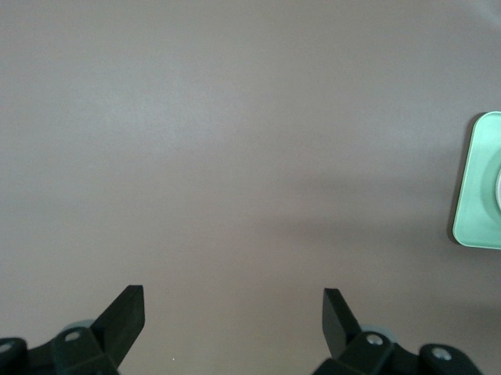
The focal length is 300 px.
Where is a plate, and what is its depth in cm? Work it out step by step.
Location: (477, 222)
Opposite edges: (476, 122), (476, 246)
Size in the image = 246 - 122 = 124 px
True size ~ 24.6 cm
Depth = focal length * true size / size in the image = 300 * 24.6 / 124 = 59.5 cm
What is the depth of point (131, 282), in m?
0.631
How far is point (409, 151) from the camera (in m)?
0.588
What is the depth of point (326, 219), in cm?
60.8
